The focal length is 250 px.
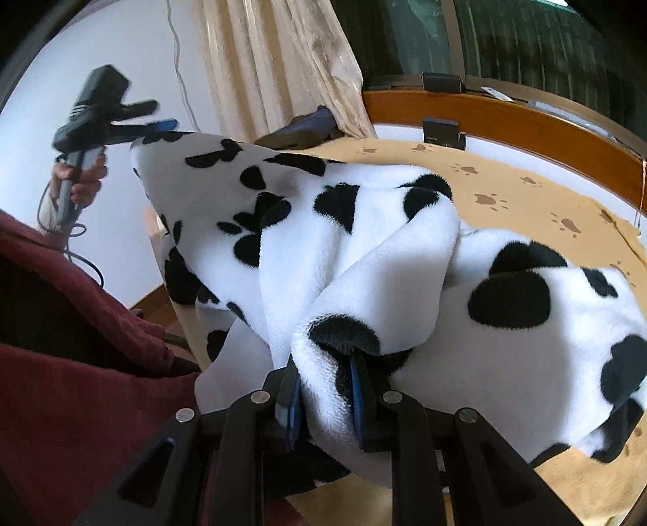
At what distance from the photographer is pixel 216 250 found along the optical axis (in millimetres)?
181

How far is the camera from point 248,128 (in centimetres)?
110.3

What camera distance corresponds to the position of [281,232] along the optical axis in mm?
153

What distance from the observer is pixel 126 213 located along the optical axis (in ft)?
3.35

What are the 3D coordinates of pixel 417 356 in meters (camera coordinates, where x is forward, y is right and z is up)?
(0.113, 0.045, -0.037)

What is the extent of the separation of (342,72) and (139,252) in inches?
54.61

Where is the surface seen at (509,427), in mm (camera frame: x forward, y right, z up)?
(81, 90, -71)

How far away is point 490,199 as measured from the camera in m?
0.30

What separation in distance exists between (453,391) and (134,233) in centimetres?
156.5

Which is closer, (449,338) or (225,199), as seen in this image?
(449,338)

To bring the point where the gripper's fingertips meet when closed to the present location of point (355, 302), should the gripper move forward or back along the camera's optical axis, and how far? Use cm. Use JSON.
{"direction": "back", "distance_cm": 2.8}

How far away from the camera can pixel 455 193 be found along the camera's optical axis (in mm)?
321

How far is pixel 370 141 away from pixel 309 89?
13.81 inches

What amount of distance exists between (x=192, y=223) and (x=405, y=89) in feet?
2.32

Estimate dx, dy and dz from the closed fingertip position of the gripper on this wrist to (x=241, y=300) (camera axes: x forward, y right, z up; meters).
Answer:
(0.032, -0.058, 0.023)

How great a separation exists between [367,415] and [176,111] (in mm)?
1576

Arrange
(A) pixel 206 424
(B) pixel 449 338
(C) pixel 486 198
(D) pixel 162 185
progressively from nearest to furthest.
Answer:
(A) pixel 206 424
(B) pixel 449 338
(D) pixel 162 185
(C) pixel 486 198

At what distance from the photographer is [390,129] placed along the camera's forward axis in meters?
0.66

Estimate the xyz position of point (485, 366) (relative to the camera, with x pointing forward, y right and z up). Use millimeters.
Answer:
(104, 83, -44)

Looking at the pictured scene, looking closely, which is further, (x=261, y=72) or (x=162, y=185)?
(x=261, y=72)

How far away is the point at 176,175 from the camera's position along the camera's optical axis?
19.7 cm

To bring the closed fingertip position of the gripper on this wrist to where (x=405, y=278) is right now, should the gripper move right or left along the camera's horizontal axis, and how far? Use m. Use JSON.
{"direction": "right", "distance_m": 0.035}

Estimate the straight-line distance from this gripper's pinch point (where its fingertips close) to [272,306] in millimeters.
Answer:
38

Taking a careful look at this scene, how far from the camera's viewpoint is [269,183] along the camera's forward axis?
20.5 centimetres

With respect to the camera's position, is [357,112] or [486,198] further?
[357,112]

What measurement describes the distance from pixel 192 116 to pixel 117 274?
102.1cm

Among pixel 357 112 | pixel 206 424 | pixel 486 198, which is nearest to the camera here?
pixel 206 424
